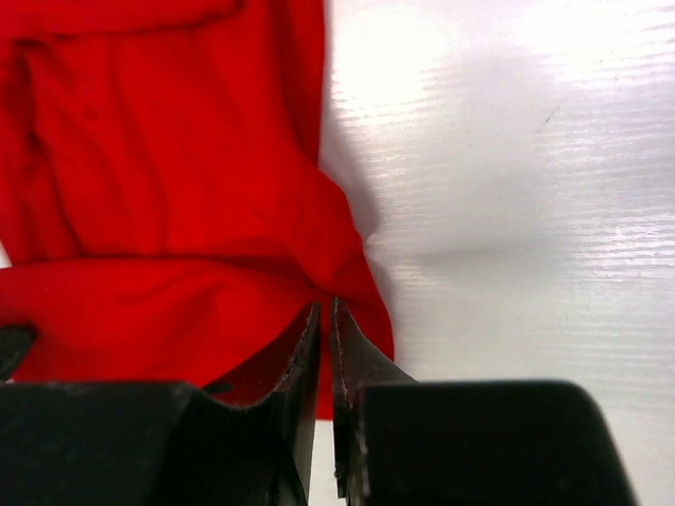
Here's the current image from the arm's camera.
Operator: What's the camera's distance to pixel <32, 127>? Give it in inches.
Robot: 8.7 in
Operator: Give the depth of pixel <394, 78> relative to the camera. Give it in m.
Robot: 0.157 m
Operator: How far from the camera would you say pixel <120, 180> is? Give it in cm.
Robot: 20.7 cm
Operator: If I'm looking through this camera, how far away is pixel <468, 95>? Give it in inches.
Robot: 5.9 in
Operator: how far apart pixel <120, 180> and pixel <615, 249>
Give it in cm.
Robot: 22.1 cm
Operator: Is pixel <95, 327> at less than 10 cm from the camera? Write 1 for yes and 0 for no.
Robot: 0
